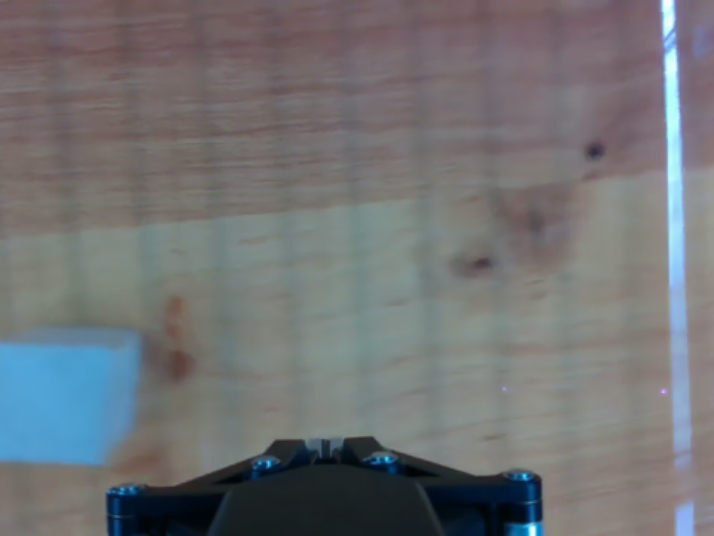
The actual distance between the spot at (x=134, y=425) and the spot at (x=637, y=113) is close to 0.345 m.
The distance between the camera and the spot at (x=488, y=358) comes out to 0.404 m.
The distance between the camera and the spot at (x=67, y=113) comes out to 0.371 m.
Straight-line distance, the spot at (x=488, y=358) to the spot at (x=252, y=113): 0.199 m.
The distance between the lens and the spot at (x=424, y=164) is 0.394 m.
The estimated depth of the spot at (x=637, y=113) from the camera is 0.405 m.
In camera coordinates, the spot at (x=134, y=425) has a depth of 0.385 m.
